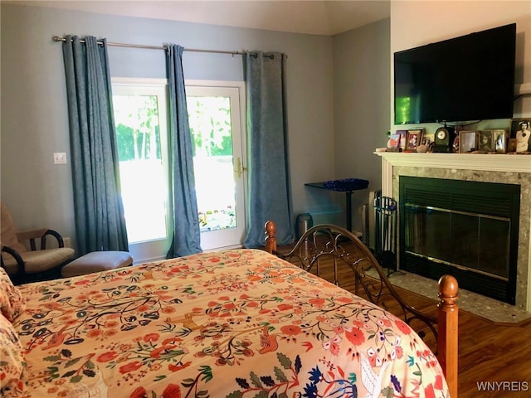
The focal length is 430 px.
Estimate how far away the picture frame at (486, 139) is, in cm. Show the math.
Endpoints: (486, 129), (486, 152)
Real size ≈ 17.9 cm
Size in pixels = 152 - 129 = 23 px
Depth = focal length * real size / size in pixels = 430 * 17.9 / 23 = 334.7 cm
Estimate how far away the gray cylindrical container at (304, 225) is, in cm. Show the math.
Endpoints: (299, 213), (299, 238)
Real size ≈ 32.6 cm
Size in pixels = 238 - 213 = 25 px
Depth = focal length * real size / size in pixels = 430 * 32.6 / 25 = 560.7 cm
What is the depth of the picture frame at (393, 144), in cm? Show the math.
Endpoints: (393, 134), (393, 151)
Real size ≈ 16.6 cm
Size in pixels = 151 - 134 = 17 px
Depth = focal length * real size / size in pixels = 430 * 16.6 / 17 = 419.9 cm
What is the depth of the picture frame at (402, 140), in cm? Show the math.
Endpoints: (404, 129), (402, 150)
Real size ≈ 19.5 cm
Size in pixels = sqrt((404 - 402)^2 + (150 - 129)^2) = 21 px
Depth = focal length * real size / size in pixels = 430 * 19.5 / 21 = 399.3 cm
